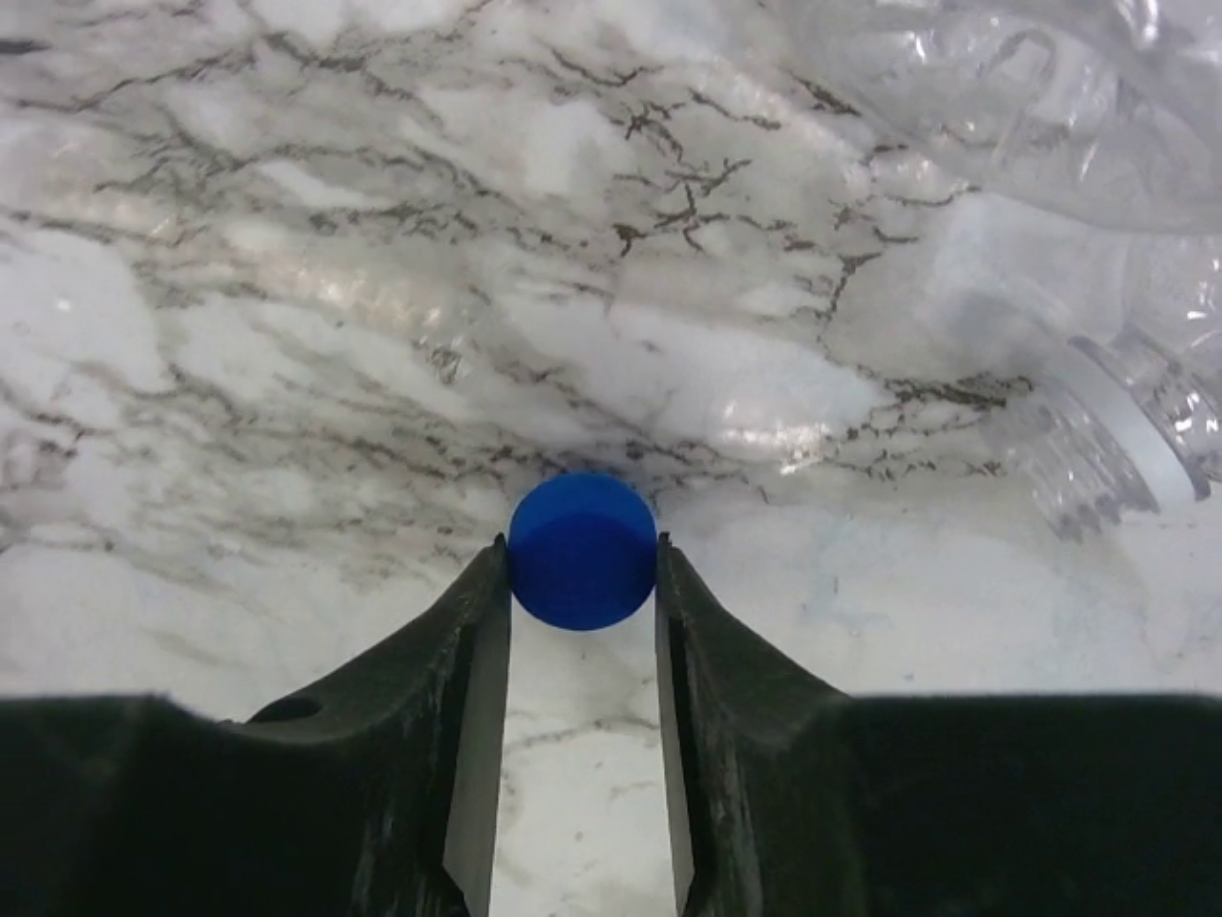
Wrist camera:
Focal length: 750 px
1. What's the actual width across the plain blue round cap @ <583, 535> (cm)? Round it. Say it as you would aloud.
three centimetres
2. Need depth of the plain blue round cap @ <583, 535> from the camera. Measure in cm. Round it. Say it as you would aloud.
fourteen centimetres
